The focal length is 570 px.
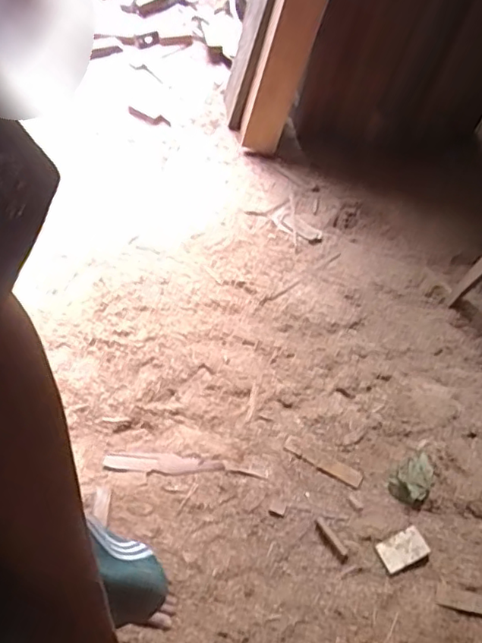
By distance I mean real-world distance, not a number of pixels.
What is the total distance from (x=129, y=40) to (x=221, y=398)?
1.195m

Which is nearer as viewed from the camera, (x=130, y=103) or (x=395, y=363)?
(x=395, y=363)

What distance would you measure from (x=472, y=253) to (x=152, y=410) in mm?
833

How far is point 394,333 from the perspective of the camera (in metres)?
1.385

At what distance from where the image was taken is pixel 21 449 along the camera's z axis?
0.348 meters

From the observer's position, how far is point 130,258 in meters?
1.512

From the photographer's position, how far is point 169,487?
48.50 inches

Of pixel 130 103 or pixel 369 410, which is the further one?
pixel 130 103

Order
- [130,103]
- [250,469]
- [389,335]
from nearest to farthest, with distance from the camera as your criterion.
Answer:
1. [250,469]
2. [389,335]
3. [130,103]

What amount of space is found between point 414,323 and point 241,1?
110.7cm

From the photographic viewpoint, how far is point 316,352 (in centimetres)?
137.0

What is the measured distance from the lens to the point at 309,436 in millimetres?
1274

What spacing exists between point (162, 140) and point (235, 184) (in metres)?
0.264

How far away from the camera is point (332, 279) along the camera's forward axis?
1446mm

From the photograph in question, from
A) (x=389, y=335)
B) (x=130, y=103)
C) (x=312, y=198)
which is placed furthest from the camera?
(x=130, y=103)

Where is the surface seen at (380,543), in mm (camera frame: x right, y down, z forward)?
(280, 444, 1112)

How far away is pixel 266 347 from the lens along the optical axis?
1.390m

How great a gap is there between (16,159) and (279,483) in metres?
1.044

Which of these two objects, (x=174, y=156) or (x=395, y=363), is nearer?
(x=395, y=363)

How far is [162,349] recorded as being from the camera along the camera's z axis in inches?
54.93

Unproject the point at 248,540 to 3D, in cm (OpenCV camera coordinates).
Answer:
(1.6, 45.6, 116.2)

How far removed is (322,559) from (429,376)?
1.606 feet

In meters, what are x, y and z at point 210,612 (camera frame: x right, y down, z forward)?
(-0.060, 0.575, 1.102)
